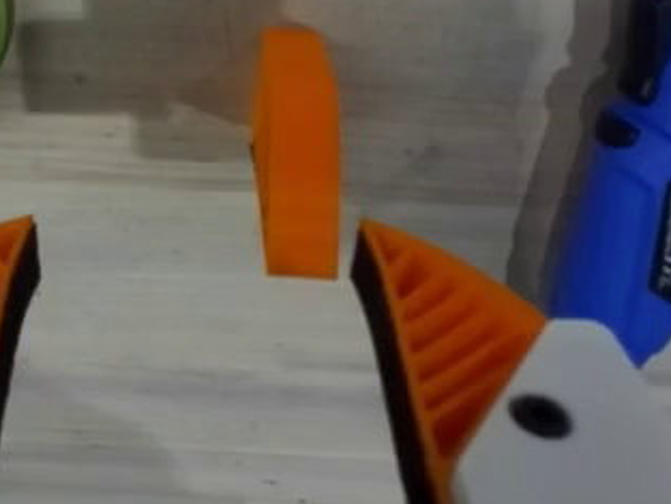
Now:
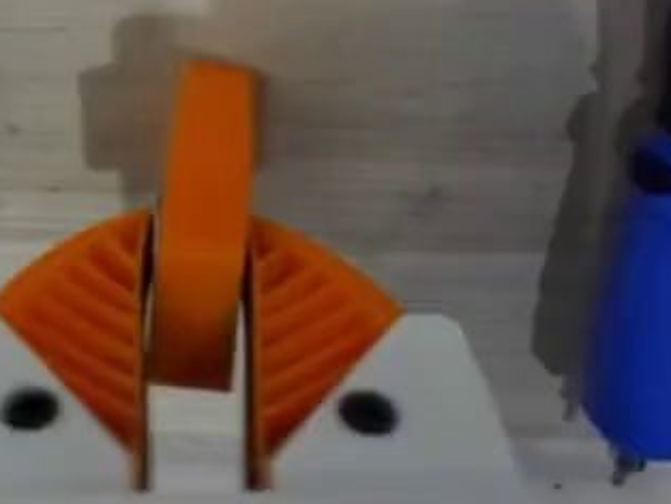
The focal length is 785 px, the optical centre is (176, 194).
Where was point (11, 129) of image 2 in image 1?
[79, 79]
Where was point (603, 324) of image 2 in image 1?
[568, 262]
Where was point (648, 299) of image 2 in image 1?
[607, 236]
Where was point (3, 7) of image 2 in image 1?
out of view
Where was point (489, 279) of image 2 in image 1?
[473, 228]
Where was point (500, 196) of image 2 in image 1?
[487, 154]
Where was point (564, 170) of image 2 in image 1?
[540, 133]
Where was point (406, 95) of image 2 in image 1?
[416, 63]
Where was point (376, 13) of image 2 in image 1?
out of view
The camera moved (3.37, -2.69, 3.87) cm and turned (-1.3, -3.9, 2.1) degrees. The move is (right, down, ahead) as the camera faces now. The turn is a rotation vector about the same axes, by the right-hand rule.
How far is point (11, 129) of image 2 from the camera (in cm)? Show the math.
In image 1: (79, 79)
Lens distortion: small
With the camera's turn undone = (79, 79) rotated by (1.3, 3.9, -2.1) degrees = (128, 64)
Parallax in x = 128 - 11 = 117 px
Pixels from centre = 128 - 176 = -48 px
Depth = (focal length × move right - pixels from centre × move ahead) / parallax = (785 × 3.37 - (-48) × 3.87) / 117 = (2645.45 - (-185.76)) / 117 = 2831.21 / 117 = 24.2 cm
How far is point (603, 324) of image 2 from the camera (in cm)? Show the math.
In image 1: (568, 262)
Lens distortion: small
With the camera's turn undone = (568, 262) rotated by (1.3, 3.9, -2.1) degrees = (639, 230)
Parallax in y = 230 - 324 = -94 px
Pixels from centre = 230 - 194 = 36 px
Depth = (focal length × move down - pixels from centre × move ahead) / parallax = (785 × (-2.69) - 36 × 3.87) / (-94) = (-2111.65 - 139.32) / (-94) = -2250.97 / (-94) = 23.9 cm
